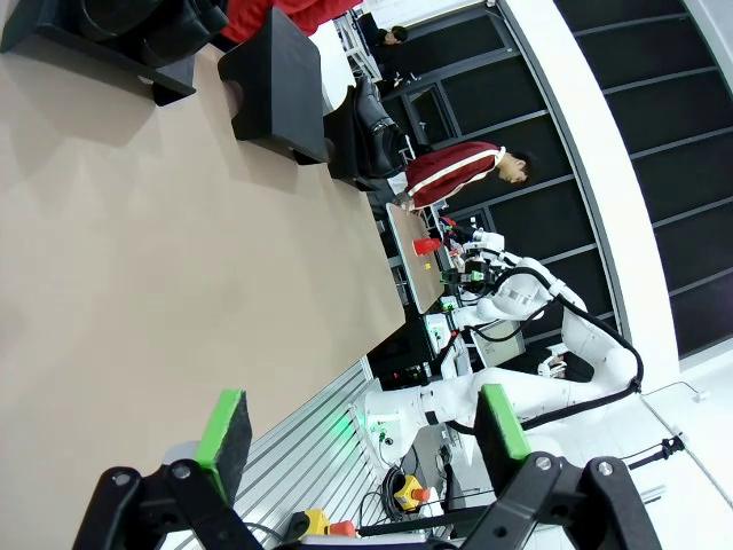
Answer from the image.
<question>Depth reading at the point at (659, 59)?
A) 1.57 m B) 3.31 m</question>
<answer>B</answer>
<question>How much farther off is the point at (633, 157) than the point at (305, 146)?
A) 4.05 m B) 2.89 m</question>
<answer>B</answer>
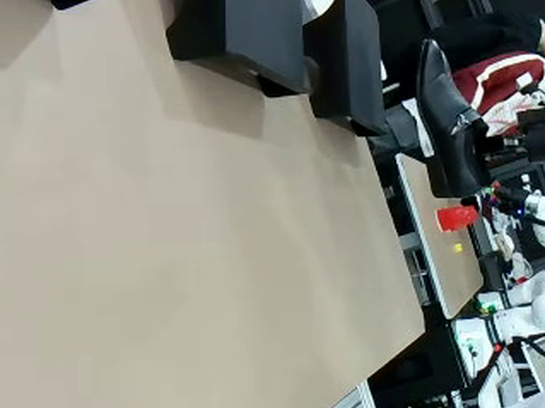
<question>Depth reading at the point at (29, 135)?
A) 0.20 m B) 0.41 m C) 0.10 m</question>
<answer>B</answer>
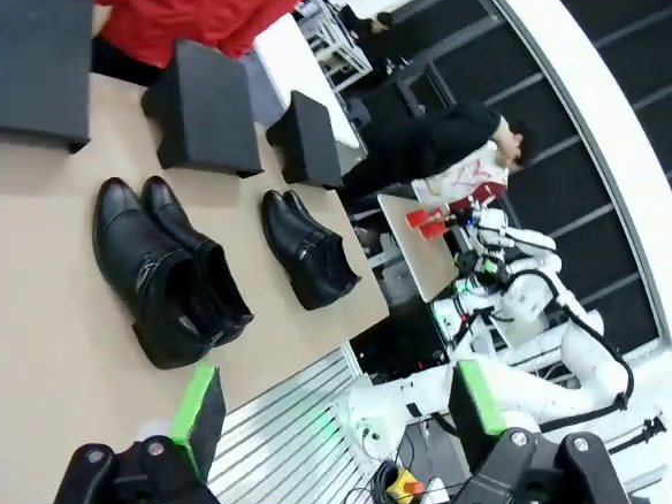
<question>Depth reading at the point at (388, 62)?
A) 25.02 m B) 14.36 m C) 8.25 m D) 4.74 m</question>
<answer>D</answer>
